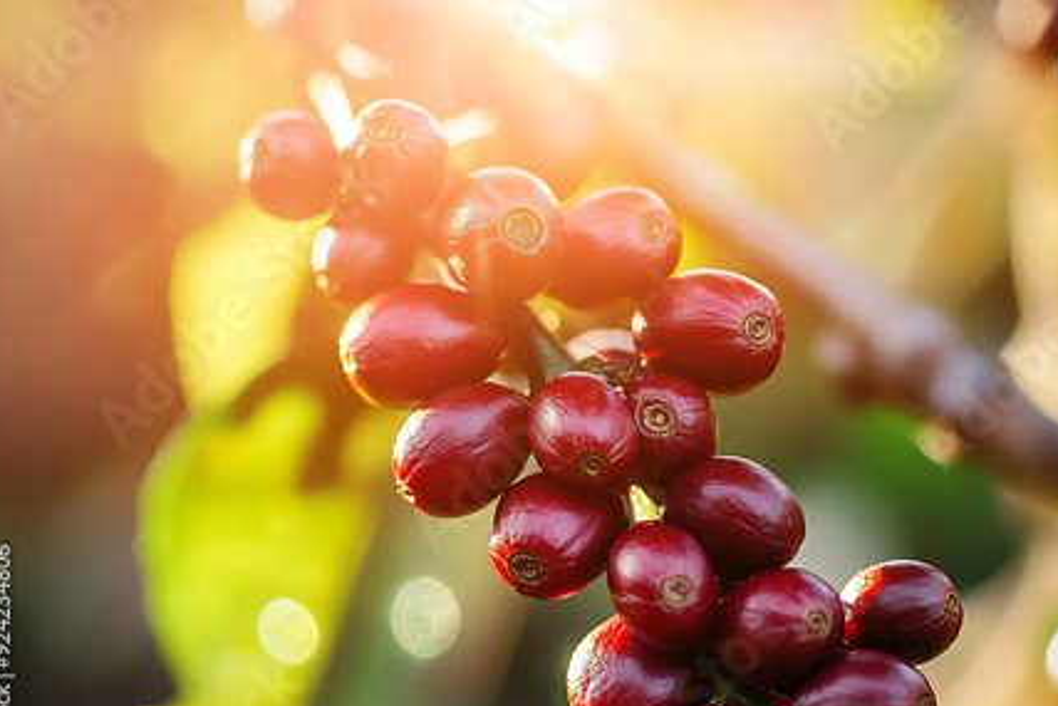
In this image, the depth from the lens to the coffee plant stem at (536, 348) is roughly 0.165 meters.
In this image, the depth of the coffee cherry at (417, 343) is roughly 0.161 meters.
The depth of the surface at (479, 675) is 0.270 meters.
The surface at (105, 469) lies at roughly 0.287 meters from the camera.
